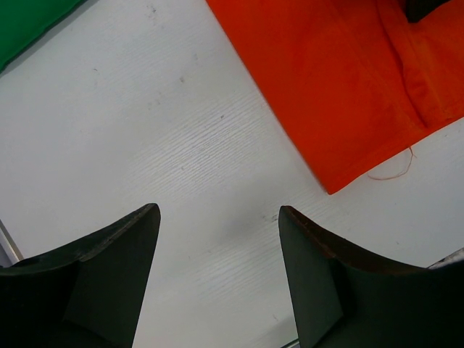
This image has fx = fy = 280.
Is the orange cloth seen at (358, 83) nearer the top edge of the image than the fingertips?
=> yes
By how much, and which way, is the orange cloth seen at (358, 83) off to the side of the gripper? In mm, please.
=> right: 147 mm
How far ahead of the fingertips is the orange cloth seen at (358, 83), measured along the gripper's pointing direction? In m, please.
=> 0.196 m
